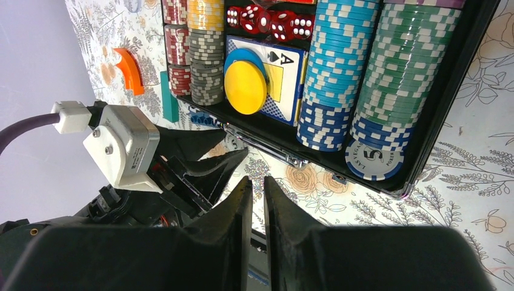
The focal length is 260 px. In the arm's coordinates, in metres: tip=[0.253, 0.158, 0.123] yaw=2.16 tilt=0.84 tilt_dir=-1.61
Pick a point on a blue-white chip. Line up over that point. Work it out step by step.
Blue-white chip: pixel (373, 163)
Going straight down, the gripper lands at: (324, 142)
Error right in the image: about 0.035 m
Error up in the image: about -0.010 m
Image right, in the arm's axes = (cos(yaw), sin(yaw)) = (cos(2.16), sin(2.16)) = (-0.556, 0.831)
Image up, in the arm's axes = (-sin(yaw), cos(yaw)) = (-0.831, -0.556)
Move = error right * image right + error up * image up = 0.035 * (-0.556, 0.831) + (-0.010) * (-0.831, -0.556) = (-0.011, 0.035) m
New position = tip + move = (0.253, 0.158) + (-0.011, 0.035) = (0.242, 0.193) m
Distance to move = sqrt((-0.011)^2 + 0.035^2) = 0.037 m
Lined up to begin with (within 0.02 m)? 0.037 >= 0.02, so no
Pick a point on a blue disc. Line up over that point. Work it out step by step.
Blue disc: pixel (241, 54)
Going straight down, the gripper lands at: (324, 142)
Error right in the image: about -0.097 m
Error up in the image: about 0.058 m
Image right, in the arm's axes = (cos(yaw), sin(yaw)) = (cos(2.16), sin(2.16)) = (-0.556, 0.831)
Image up, in the arm's axes = (-sin(yaw), cos(yaw)) = (-0.831, -0.556)
Move = error right * image right + error up * image up = -0.097 * (-0.556, 0.831) + 0.058 * (-0.831, -0.556) = (0.006, -0.113) m
New position = tip + move = (0.253, 0.158) + (0.006, -0.113) = (0.259, 0.045) m
Distance to move = sqrt(0.006^2 + (-0.113)^2) = 0.113 m
Lined up to begin with (within 0.02 m)? 0.113 >= 0.02, so no
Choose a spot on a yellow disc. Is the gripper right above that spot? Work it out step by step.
Yellow disc: pixel (245, 82)
Going straight down, the gripper lands at: (324, 142)
Error right in the image: about -0.088 m
Error up in the image: about 0.034 m
Image right, in the arm's axes = (cos(yaw), sin(yaw)) = (cos(2.16), sin(2.16)) = (-0.556, 0.831)
Image up, in the arm's axes = (-sin(yaw), cos(yaw)) = (-0.831, -0.556)
Move = error right * image right + error up * image up = -0.088 * (-0.556, 0.831) + 0.034 * (-0.831, -0.556) = (0.021, -0.092) m
New position = tip + move = (0.253, 0.158) + (0.021, -0.092) = (0.274, 0.066) m
Distance to move = sqrt(0.021^2 + (-0.092)^2) = 0.094 m
Lined up (within 0.02 m)? 0.094 >= 0.02, so no
